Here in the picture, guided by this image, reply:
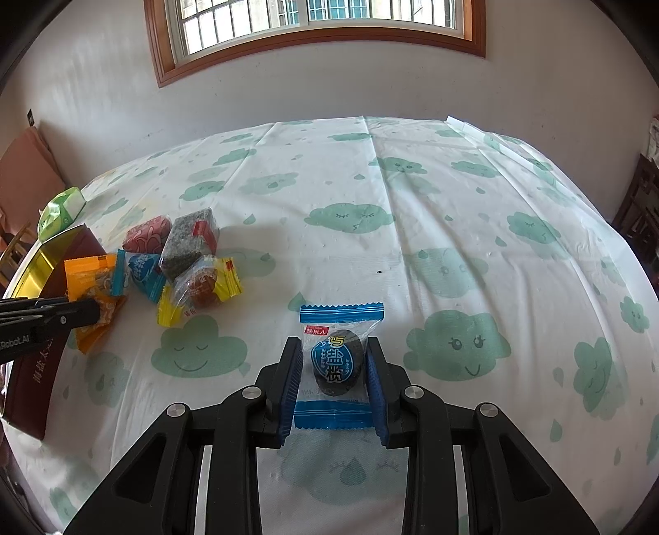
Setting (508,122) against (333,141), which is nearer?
(333,141)

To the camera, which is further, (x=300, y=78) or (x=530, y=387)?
(x=300, y=78)

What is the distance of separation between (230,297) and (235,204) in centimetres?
11.9

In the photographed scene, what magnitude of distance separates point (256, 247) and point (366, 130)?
304 mm

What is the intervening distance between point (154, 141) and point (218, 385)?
1.551m

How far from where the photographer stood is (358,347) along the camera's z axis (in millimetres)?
105

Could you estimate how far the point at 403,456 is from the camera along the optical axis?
91 millimetres

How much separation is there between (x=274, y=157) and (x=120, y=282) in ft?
0.814

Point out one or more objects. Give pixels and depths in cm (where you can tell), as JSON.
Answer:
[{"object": "blue-and-clear candy packet", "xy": [336, 361]}, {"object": "cloud-print tablecloth", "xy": [412, 197], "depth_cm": 21.9}]

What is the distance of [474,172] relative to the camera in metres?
0.257

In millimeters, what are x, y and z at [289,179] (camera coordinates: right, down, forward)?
(-45, -108, 258)

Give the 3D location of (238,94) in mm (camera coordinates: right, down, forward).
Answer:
(-417, -836, 872)

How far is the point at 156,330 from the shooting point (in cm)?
14.4

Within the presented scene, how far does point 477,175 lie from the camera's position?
0.250m

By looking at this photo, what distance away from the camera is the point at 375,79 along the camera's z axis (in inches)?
31.34

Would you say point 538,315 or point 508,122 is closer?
point 538,315

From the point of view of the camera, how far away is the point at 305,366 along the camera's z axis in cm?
10.9

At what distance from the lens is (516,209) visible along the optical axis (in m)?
0.206
